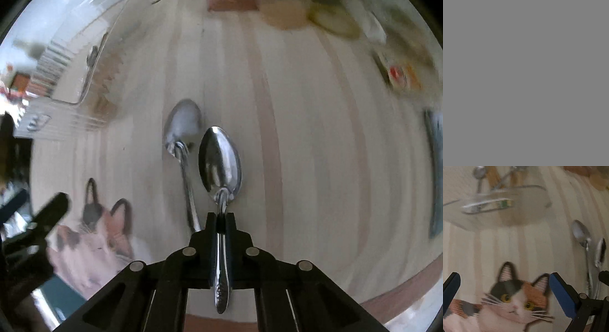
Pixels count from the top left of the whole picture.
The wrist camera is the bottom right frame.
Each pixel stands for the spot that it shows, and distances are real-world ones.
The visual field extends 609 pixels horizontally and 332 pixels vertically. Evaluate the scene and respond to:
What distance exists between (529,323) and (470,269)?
0.139 m

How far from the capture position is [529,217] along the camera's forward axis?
18.0 cm

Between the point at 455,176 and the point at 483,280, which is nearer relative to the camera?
the point at 483,280

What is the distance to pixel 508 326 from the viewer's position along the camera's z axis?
0.151 m

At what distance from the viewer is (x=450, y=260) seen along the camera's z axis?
0.169 metres

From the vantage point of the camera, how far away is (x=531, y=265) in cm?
16.9

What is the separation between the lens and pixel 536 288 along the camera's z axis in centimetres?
16.3

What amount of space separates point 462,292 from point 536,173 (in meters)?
0.285

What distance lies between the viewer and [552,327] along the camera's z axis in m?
0.152

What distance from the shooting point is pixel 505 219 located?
0.176 m

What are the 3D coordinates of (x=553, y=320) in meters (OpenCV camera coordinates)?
(0.053, 0.124, 0.155)

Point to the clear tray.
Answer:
(521, 217)

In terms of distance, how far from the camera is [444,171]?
0.205m

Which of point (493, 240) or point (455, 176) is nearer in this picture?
point (493, 240)

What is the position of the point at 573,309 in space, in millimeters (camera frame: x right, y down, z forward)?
(37, 44, 65)

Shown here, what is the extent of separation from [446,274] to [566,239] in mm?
231

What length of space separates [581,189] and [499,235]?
0.201 m
